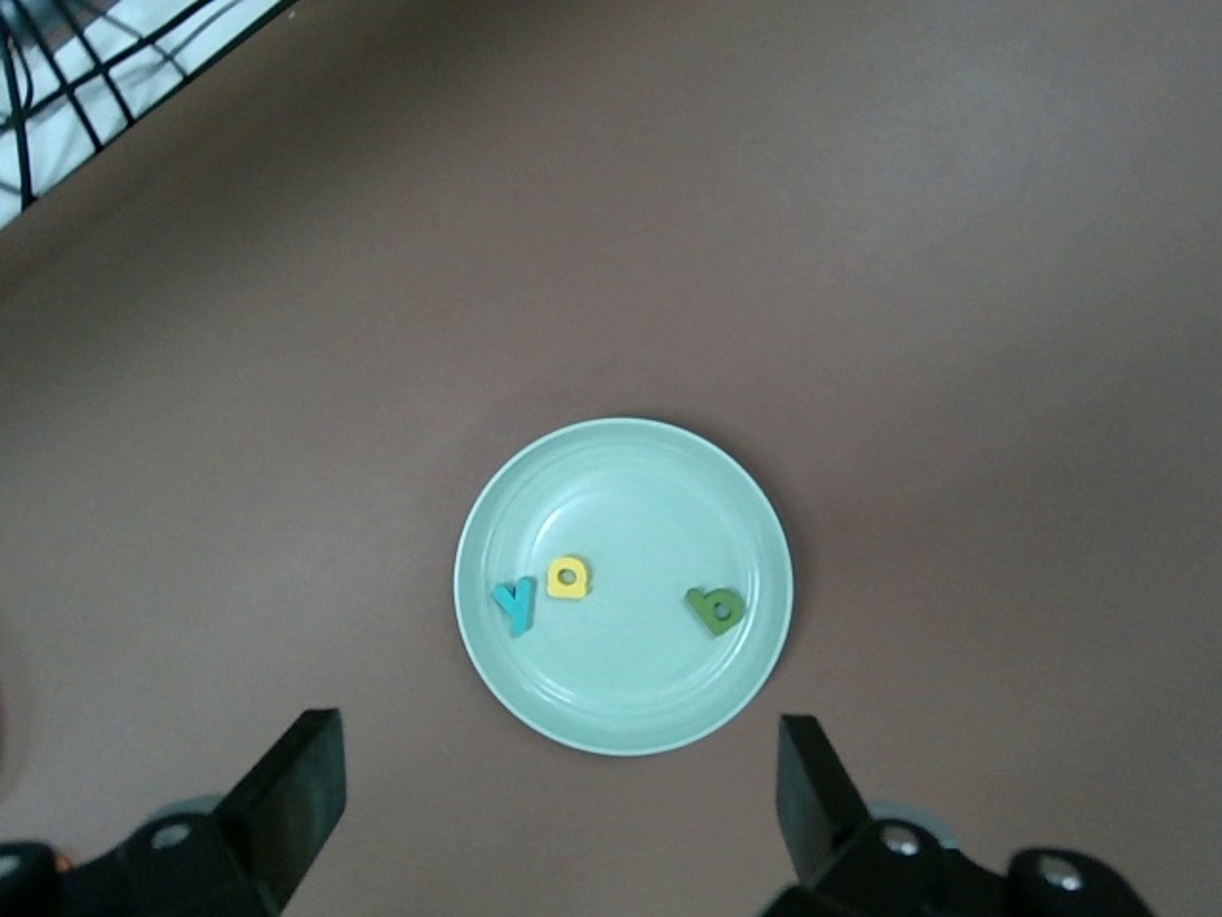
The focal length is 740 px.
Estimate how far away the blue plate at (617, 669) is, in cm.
43.4
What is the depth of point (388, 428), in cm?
46.4
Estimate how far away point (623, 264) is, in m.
0.450
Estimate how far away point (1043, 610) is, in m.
0.435
